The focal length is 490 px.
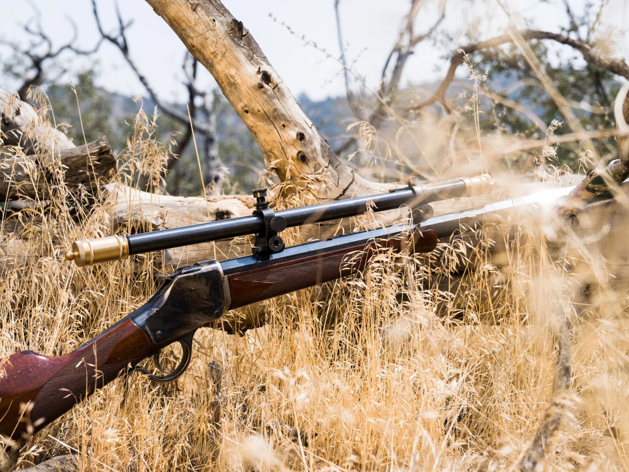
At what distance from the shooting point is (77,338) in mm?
2820

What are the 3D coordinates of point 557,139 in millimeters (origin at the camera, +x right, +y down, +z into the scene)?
(479, -191, 971)

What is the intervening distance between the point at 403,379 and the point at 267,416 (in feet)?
2.03

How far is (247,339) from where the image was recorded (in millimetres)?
2933

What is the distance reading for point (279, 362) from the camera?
2599 millimetres

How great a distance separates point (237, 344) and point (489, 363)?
1416mm

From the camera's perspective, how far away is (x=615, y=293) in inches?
120

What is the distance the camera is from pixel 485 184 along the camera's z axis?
2.80m

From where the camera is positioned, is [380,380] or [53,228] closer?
[380,380]

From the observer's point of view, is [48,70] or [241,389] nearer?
[241,389]

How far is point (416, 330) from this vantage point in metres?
2.34

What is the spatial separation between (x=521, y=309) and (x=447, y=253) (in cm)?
60

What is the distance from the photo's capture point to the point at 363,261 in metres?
2.54

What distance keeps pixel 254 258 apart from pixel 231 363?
757 millimetres

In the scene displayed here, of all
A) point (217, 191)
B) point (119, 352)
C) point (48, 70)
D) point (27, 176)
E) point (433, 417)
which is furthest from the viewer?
point (48, 70)

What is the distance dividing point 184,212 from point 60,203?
730mm

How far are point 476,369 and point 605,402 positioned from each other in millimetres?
599

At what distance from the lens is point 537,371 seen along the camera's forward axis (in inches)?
97.5

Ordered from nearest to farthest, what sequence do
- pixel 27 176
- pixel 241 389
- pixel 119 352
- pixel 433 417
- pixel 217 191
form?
pixel 433 417
pixel 119 352
pixel 241 389
pixel 27 176
pixel 217 191

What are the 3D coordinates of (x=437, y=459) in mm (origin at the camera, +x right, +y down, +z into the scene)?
(389, 708, 1559)

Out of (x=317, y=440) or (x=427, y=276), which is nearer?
(x=317, y=440)

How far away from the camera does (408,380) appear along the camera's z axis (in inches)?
82.2

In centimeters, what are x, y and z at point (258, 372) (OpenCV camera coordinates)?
(-31, 74, 269)
